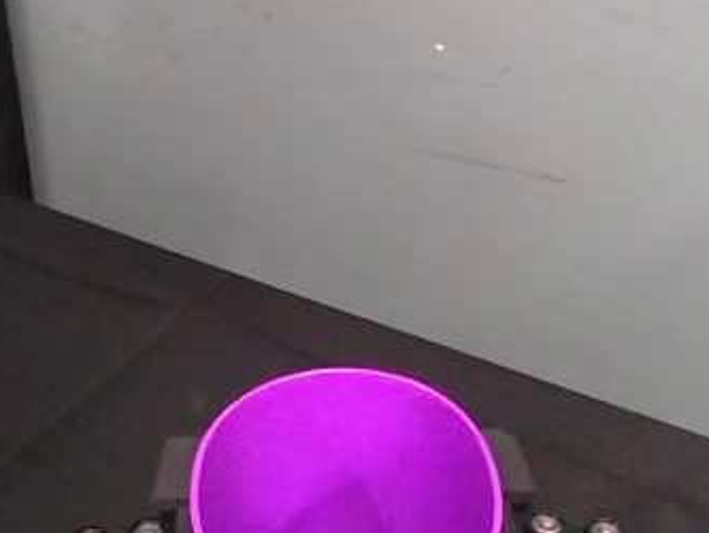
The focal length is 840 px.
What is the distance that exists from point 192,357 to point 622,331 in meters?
0.417

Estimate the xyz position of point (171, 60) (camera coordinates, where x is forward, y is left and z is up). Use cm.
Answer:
(76.7, 17.2, 19.3)

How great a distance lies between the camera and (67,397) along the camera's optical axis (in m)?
0.355

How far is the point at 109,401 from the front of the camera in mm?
353

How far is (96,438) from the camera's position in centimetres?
33.5

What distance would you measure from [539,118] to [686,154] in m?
0.104

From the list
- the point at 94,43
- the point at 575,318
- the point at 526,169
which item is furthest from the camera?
the point at 94,43

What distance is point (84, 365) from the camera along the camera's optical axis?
0.373 metres

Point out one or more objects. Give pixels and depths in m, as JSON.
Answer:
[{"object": "purple cup", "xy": [339, 506], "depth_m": 0.194}]

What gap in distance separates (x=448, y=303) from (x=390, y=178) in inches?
4.89

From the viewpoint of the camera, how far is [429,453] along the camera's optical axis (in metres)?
0.184

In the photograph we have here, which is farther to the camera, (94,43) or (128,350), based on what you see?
(94,43)

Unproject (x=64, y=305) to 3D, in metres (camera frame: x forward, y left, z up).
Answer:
(0.411, 0.145, -0.020)

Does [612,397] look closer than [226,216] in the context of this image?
Yes

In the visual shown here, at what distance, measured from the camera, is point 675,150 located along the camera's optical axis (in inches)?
23.60

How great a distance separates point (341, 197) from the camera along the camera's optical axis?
751mm

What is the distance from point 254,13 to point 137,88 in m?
0.167

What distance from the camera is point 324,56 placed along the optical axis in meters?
0.692
